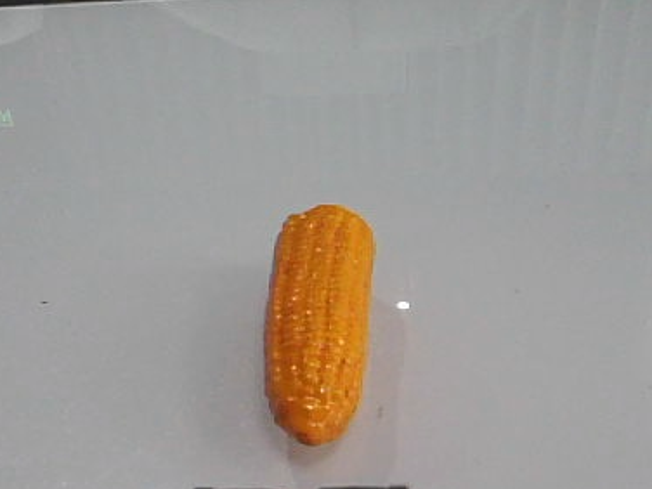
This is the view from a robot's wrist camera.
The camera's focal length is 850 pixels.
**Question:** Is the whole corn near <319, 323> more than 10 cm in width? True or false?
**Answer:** false

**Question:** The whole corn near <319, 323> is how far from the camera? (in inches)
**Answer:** 13 in

